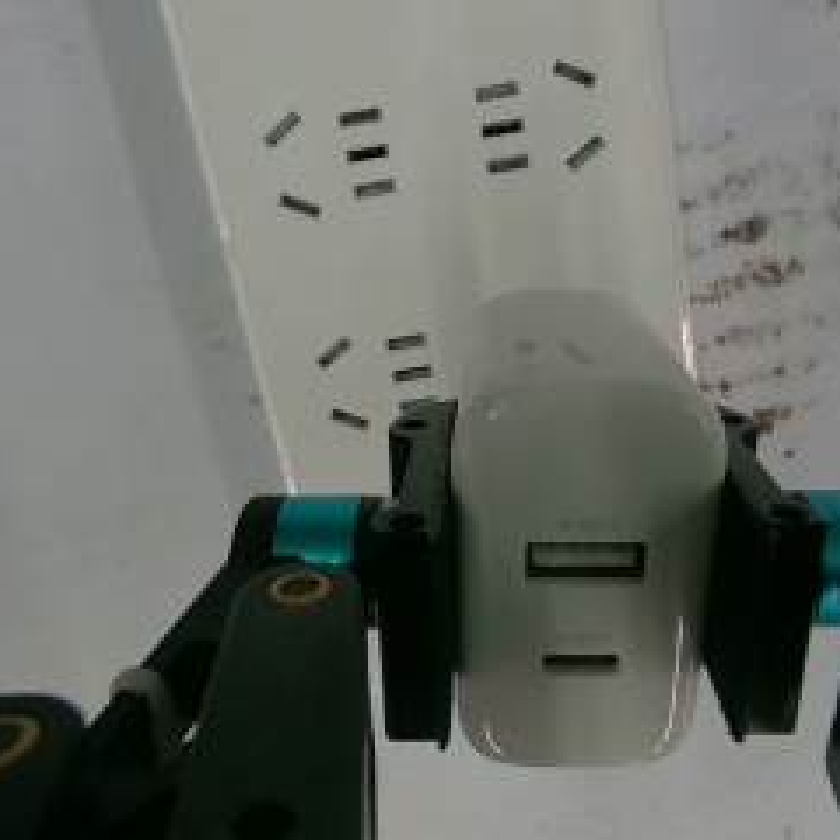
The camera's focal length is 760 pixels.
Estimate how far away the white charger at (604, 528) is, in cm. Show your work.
True span ≈ 3.0 cm
Edges: (460, 528), (715, 528)
Apparent span = 715 - 460 = 255 px
Depth = focal length · true span / apparent span = 760 · 3.0 / 255 = 8.9 cm
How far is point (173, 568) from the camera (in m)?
0.19
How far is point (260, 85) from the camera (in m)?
0.13
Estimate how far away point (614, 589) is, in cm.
8.8
